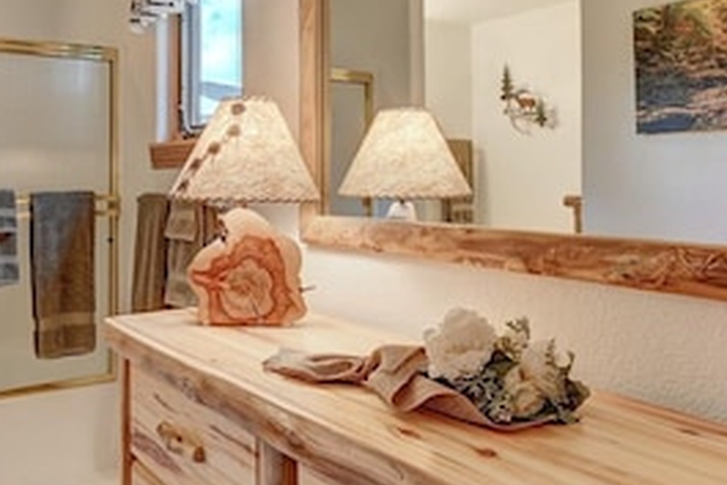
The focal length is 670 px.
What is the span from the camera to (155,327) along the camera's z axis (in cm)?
140

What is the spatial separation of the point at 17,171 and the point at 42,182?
0.35 ft

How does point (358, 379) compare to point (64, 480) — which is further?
point (64, 480)

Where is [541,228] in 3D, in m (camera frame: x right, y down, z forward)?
(0.28, -0.03, 1.21)

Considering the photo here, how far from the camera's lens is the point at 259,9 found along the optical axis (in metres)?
1.78

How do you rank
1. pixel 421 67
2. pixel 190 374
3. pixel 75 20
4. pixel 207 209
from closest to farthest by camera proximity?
pixel 190 374 → pixel 421 67 → pixel 207 209 → pixel 75 20

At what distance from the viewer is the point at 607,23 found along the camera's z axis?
1.14 m

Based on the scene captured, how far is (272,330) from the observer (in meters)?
1.42

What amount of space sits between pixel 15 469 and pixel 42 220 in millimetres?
963

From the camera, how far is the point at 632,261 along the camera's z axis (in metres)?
1.09

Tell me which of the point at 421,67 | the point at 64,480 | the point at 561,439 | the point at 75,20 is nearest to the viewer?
the point at 561,439

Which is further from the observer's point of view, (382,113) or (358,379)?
(382,113)

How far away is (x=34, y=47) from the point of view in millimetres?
2486

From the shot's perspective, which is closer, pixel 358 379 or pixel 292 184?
pixel 358 379

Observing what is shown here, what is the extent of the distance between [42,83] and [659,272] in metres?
2.39

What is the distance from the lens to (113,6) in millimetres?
2745

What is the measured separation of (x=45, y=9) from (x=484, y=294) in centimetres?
309

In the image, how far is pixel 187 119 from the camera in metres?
2.36

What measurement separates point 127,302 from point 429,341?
80.5 inches

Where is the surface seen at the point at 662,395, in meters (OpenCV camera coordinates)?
(0.42, 0.21, 1.10)

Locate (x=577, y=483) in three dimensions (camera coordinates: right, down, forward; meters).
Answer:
(0.21, 0.24, 0.78)

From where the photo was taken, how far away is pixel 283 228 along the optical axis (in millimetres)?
1754

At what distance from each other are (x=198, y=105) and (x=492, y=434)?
176 cm
